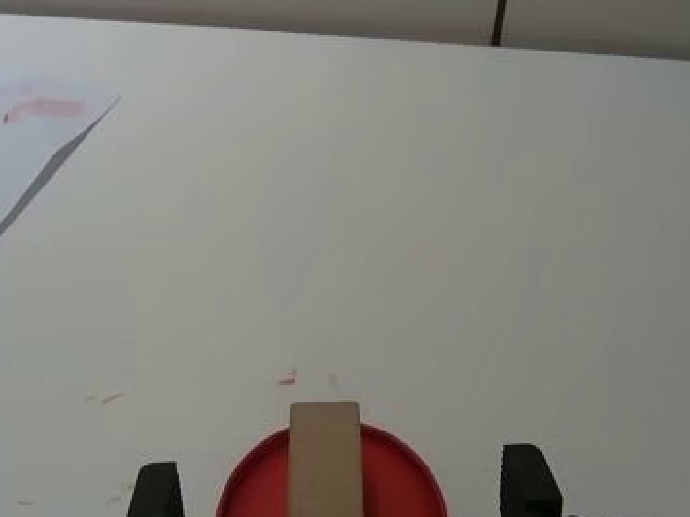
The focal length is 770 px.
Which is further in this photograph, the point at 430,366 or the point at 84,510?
the point at 430,366

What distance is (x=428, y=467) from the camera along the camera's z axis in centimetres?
22.5

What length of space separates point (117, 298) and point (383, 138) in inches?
5.22

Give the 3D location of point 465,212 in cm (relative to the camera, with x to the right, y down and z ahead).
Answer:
(4.7, -1.8, 30.2)

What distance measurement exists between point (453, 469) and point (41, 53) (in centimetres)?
28.0

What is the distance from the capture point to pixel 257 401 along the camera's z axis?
0.24m

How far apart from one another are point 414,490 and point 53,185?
0.19 metres

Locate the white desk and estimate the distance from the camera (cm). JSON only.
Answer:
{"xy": [615, 243], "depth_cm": 29.4}

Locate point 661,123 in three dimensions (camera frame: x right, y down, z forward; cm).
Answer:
(14.1, -6.0, 34.5)

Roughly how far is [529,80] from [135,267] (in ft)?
0.67

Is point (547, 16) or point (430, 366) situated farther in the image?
point (547, 16)

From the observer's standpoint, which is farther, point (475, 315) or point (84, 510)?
point (475, 315)

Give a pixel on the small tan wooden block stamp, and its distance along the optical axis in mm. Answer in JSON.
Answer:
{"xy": [323, 510], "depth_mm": 180}

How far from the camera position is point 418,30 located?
0.43 m

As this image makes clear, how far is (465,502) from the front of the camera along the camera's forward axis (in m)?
0.22

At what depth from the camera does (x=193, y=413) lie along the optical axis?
23.7 centimetres

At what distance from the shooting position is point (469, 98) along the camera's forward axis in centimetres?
35.2

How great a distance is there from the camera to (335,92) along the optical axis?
13.82 inches

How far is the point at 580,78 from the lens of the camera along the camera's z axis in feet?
1.20
